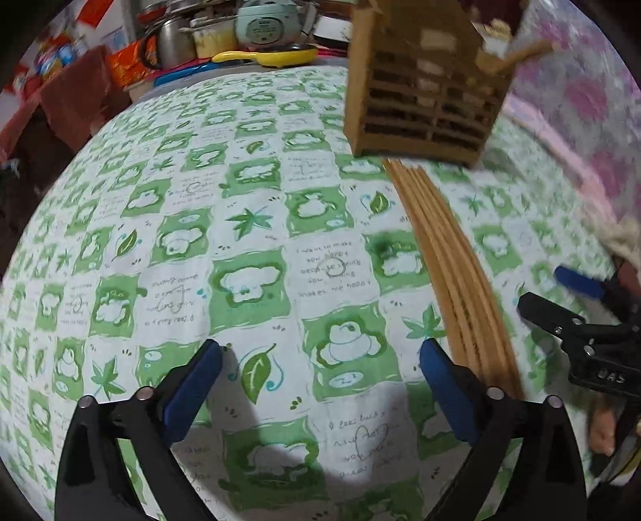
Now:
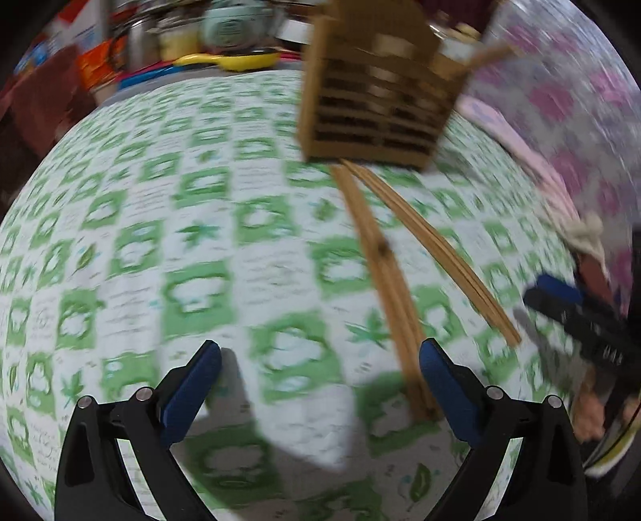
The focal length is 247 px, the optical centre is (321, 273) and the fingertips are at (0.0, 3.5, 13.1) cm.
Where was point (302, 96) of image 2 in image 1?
[346, 91]
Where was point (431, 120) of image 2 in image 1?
[479, 116]
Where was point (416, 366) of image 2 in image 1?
[471, 365]
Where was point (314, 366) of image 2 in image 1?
[370, 362]
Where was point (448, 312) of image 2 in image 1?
[500, 311]
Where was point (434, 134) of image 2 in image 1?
[482, 130]
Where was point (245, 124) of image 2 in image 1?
[291, 117]
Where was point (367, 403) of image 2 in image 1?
[421, 402]
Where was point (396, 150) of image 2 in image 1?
[446, 145]
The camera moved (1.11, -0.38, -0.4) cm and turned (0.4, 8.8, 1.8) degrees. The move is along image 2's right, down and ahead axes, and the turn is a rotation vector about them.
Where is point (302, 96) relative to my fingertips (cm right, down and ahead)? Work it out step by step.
In image 1: (346, 91)
Lens distortion: too large to triangulate
Depth: about 18.7 cm
Right of the camera: about -1.8 cm
Down from the camera: about -16.5 cm
Offset = (right, down, depth) - fingertips = (-1.8, -16.5, 18.7) - (0.0, 3.5, 13.1) = (-1.8, -20.0, 5.6) cm
Would closing now pinch that exact spot? no
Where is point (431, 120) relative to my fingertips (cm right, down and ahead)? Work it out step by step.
In image 1: (479, 116)
Lens distortion: too large to triangulate
Depth: about 18.8 cm
Right of the camera: about 10.6 cm
Down from the camera: about -14.8 cm
Offset = (right, down, depth) - fingertips = (10.6, -14.8, 18.8) - (0.0, 3.5, 13.1) = (10.6, -18.3, 5.7) cm
Would closing now pinch that exact spot? no
